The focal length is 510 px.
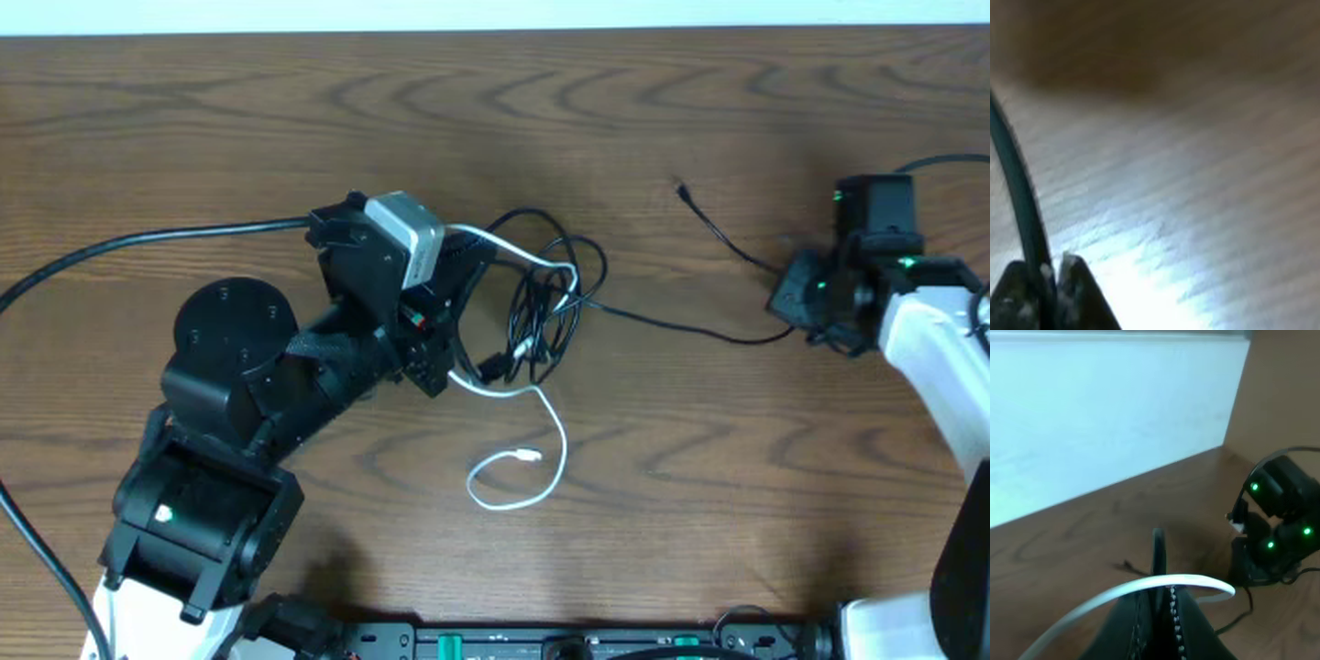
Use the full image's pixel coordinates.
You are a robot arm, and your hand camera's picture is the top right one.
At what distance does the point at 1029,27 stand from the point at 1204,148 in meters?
0.063

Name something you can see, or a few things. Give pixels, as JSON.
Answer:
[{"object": "black cord", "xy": [1000, 136]}]

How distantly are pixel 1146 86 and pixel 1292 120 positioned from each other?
0.042m

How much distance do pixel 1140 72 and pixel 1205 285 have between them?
0.069 meters

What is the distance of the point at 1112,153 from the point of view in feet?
0.509

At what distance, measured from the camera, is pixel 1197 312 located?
168 mm

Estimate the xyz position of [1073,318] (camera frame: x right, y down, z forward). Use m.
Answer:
(-0.012, 0.022, 0.074)

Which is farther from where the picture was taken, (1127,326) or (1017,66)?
(1127,326)

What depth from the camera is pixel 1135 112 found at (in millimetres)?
153

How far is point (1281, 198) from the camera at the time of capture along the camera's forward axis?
16.1 cm

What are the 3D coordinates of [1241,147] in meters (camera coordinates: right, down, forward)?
(0.024, -0.006, 0.157)

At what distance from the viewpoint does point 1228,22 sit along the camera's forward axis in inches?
5.82

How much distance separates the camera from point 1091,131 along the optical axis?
153 millimetres

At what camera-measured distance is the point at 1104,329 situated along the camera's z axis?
0.070 m

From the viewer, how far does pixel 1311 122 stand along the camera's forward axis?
0.156 m

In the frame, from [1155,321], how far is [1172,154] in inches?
2.13

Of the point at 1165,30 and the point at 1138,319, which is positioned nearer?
the point at 1165,30
